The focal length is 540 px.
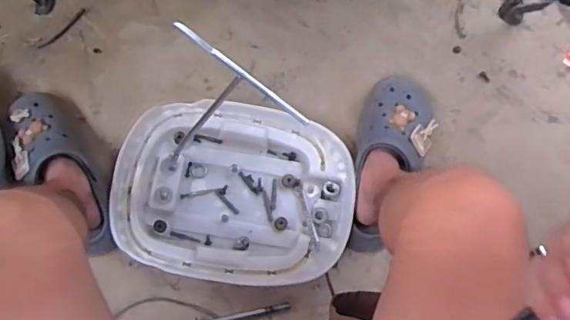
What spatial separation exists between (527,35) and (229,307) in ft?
2.180

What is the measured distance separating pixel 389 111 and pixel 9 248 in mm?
575

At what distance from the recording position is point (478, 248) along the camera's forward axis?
1.235 ft

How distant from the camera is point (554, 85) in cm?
89.3

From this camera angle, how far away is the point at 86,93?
87.8cm

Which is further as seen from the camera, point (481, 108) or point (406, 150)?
point (481, 108)

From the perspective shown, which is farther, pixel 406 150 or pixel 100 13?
pixel 100 13

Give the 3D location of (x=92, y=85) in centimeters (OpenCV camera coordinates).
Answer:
(-31.7, -12.3, 88.4)

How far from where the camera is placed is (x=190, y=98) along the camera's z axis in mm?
875

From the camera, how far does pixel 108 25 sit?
920mm

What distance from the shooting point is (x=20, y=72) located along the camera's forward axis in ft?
2.859

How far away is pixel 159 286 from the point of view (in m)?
0.819

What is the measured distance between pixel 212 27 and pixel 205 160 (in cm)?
23.6

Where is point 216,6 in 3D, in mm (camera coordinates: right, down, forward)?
(-119, -265, 928)

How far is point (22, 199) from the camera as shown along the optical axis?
421 millimetres

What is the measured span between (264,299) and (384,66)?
42.7 cm

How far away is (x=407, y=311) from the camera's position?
411 millimetres

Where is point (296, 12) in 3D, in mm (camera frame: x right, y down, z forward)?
(21, -255, 930)

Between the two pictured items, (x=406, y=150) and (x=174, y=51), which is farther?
(x=174, y=51)

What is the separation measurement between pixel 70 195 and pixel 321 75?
0.450 m

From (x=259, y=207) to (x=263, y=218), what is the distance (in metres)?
0.018
